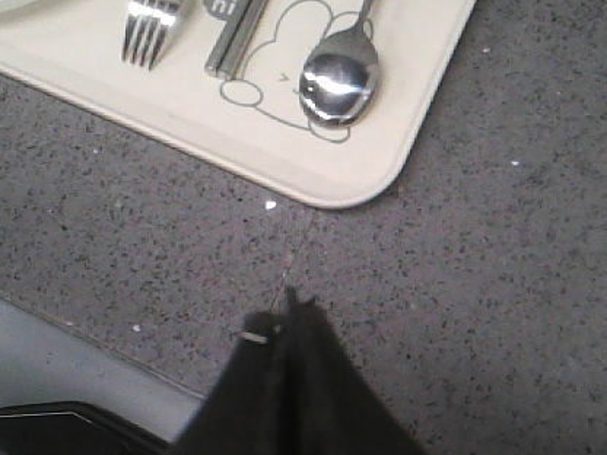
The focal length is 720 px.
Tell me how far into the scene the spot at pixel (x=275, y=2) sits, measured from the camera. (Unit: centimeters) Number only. 35.8
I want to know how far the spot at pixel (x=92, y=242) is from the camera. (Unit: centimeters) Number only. 32.1
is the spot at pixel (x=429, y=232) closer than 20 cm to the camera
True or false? False.
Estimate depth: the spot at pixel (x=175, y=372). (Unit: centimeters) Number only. 30.4
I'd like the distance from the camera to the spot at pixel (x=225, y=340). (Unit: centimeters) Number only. 30.7
